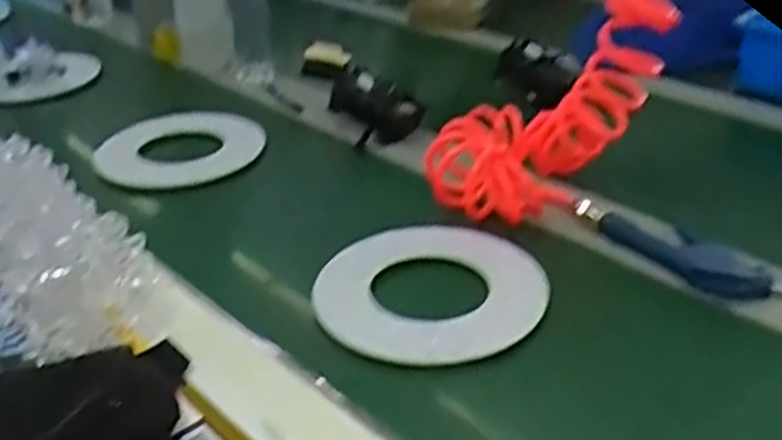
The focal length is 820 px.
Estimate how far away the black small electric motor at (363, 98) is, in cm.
95.2
